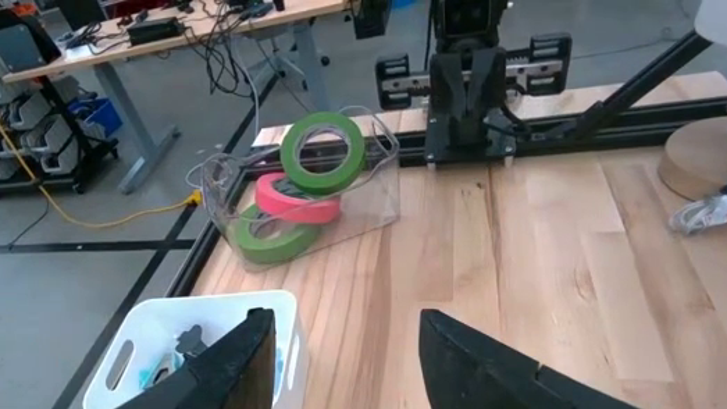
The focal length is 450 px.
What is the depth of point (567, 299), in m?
0.458
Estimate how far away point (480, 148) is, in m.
0.647
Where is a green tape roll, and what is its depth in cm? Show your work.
Pixel: (325, 182)
Edge pixels: (281, 153), (364, 153)
Apparent size = 364 - 281 = 83 px
True size ≈ 11.8 cm
Distance = focal length * true size / apparent size = 450 * 11.8 / 83 = 64.0 cm
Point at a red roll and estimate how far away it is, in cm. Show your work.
Pixel: (288, 206)
Edge pixels: (256, 185), (333, 219)
Apparent size = sqrt((333 - 256)^2 + (219 - 185)^2) = 84 px
True size ≈ 11.4 cm
Distance = focal length * true size / apparent size = 450 * 11.4 / 84 = 61.1 cm
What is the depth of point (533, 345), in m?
0.432
